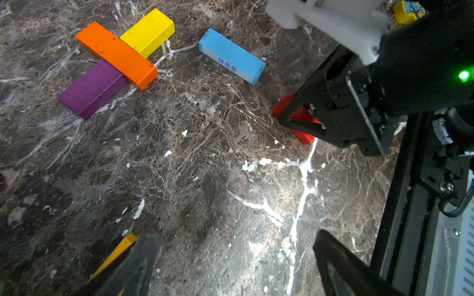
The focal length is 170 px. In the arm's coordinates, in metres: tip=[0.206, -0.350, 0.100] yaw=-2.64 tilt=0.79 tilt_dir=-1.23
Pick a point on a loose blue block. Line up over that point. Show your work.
Loose blue block: pixel (232, 56)
Where the gripper would land: (219, 219)
Offset right in the picture ≈ 0.011 m
Offset up in the picture ≈ 0.182 m
Picture right, in the arm's axes = (cos(yaw), sin(yaw)) = (cos(-2.64), sin(-2.64)) = (-0.877, -0.481)
Picture up, in the arm's axes = (-sin(yaw), cos(yaw)) = (0.481, -0.877)
Move = offset right × picture right + offset up × picture up = 0.011 × (-0.877, -0.481) + 0.182 × (0.481, -0.877) = (0.078, -0.165) m
Target = tip + move = (0.206, -0.350) + (0.078, -0.165) = (0.284, -0.515) m
Length of the move = √(0.078² + (-0.165)²) = 0.183 m
Lined up before moving (within 0.02 m)? 0.183 ≥ 0.02, so no
